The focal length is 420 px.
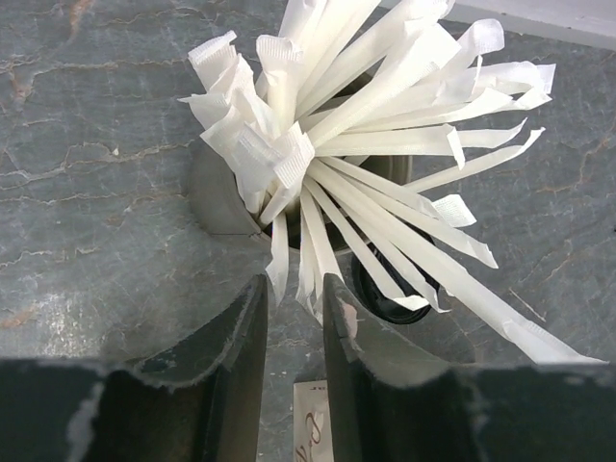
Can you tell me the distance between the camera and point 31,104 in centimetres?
29.6

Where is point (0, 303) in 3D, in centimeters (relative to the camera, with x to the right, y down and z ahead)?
(-21.8, 5.2, 28.7)

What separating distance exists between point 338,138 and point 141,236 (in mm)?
207

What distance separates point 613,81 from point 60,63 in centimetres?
62.8

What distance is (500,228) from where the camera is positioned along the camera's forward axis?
18.19 inches

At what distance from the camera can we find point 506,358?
46.2 cm

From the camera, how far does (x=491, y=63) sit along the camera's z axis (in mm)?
462

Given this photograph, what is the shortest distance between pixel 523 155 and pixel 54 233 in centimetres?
47.4

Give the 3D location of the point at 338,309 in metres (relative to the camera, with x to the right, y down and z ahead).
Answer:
(0.008, 0.020, 0.108)

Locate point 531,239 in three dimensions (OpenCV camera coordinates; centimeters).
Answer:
(25.6, 0.9, 47.9)

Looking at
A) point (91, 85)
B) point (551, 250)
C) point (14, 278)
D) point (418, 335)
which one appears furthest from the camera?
point (551, 250)

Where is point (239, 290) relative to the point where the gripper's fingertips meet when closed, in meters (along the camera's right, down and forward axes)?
(-0.053, 0.031, 0.203)

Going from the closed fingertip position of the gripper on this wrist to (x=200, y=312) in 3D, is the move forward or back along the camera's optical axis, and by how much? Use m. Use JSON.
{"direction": "forward", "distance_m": 0.191}

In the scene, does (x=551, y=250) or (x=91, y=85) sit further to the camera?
(x=551, y=250)

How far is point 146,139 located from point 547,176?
0.44m

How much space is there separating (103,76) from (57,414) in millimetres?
343

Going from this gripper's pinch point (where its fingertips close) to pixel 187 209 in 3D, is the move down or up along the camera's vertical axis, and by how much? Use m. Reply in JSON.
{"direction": "up", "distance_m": 0.037}

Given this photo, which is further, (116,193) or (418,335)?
(418,335)

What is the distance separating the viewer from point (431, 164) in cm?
42.7

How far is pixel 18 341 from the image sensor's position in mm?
292

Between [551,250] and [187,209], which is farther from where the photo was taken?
[551,250]

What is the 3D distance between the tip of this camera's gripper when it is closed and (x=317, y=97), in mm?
79

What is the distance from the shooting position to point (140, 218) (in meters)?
0.32

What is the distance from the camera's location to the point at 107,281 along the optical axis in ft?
1.03

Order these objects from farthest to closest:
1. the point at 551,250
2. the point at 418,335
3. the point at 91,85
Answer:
the point at 551,250 > the point at 418,335 > the point at 91,85

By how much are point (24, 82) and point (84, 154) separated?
6.4cm

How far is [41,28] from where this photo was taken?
30.0 cm
